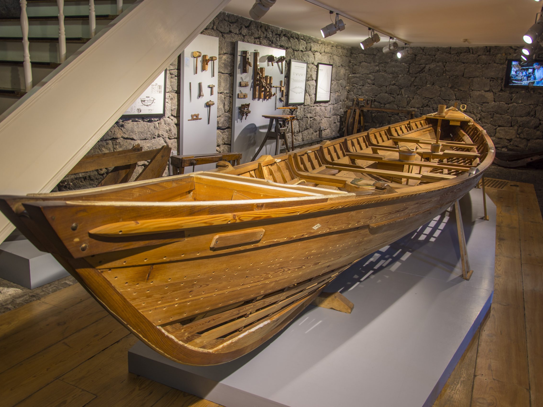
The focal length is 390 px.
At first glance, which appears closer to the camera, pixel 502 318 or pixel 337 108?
pixel 502 318

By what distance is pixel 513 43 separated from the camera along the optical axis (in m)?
9.97

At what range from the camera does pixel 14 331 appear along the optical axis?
2.74 metres

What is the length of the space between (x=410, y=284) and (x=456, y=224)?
1.19 m

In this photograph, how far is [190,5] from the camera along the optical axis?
10.0 feet

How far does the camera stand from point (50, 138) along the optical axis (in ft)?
7.43

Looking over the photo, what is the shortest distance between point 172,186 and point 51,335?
1522mm

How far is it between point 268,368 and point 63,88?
203cm

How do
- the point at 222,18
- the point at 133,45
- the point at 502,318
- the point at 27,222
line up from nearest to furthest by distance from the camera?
1. the point at 27,222
2. the point at 133,45
3. the point at 502,318
4. the point at 222,18

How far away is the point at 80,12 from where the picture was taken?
3010 millimetres

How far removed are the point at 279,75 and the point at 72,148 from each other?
695 centimetres

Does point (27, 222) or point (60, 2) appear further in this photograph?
point (60, 2)

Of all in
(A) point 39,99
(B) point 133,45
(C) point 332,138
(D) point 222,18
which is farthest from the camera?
(C) point 332,138

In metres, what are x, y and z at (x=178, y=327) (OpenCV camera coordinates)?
(-0.41, 0.54, 1.71)

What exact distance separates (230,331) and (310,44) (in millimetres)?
9473

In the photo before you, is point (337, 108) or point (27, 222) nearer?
point (27, 222)

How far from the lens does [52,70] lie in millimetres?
2535

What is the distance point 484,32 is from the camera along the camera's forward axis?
833 centimetres

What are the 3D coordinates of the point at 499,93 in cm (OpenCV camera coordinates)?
(638, -308, 1086)

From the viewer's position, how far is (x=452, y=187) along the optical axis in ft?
10.6

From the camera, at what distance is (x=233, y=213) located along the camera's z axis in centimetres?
161

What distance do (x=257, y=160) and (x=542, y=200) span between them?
22.0ft

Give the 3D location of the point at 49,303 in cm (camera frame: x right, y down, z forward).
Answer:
(-175, 79, 310)
